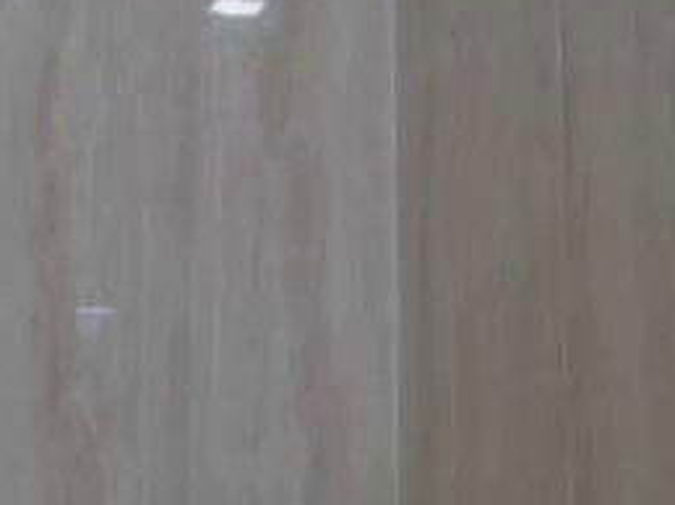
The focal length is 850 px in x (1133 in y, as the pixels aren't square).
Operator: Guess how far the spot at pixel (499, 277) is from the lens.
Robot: 597 millimetres
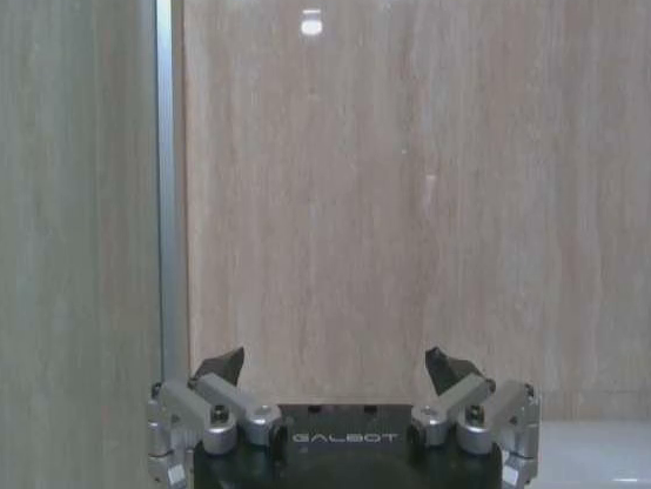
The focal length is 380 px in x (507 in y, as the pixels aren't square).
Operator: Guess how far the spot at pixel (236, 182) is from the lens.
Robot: 577 millimetres
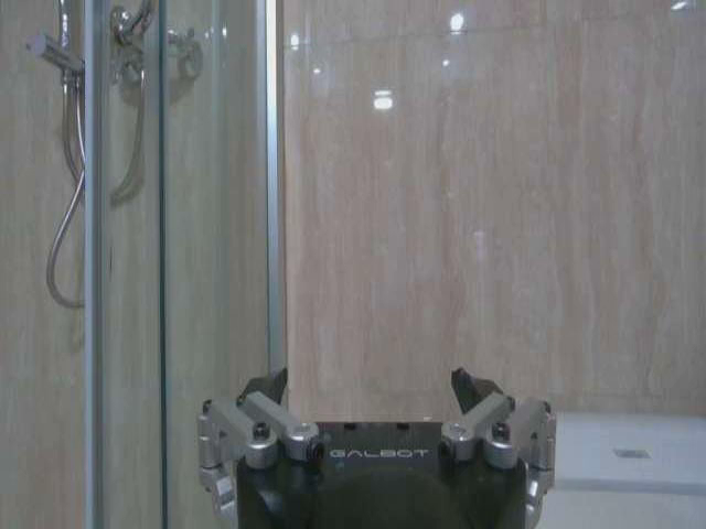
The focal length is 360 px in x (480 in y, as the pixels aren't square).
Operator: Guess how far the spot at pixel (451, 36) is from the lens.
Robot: 767 millimetres
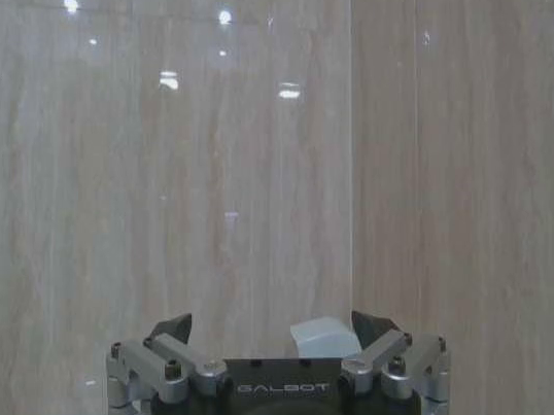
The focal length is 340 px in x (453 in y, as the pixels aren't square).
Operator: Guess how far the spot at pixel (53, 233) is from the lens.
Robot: 628 millimetres
